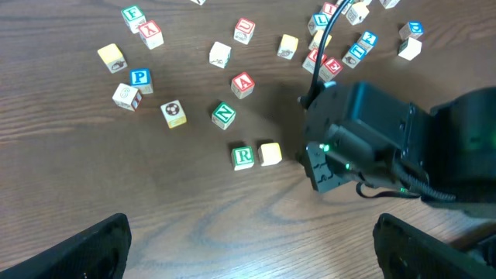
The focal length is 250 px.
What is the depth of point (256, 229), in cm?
39.4
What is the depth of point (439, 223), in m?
0.451
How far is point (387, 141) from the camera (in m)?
0.186
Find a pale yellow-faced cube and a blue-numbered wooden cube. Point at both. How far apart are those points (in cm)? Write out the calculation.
Pale yellow-faced cube: pixel (109, 53), depth ≈ 40.7 cm
Blue-numbered wooden cube: pixel (140, 76), depth ≈ 40.4 cm
Offset across the image ≈ 6.6 cm
Depth offset = 40.7 − 40.4 = 0.3 cm
Distance = √(offset across the image² + depth offset²) = √(6.6² + 0.3²) = 6.6 cm
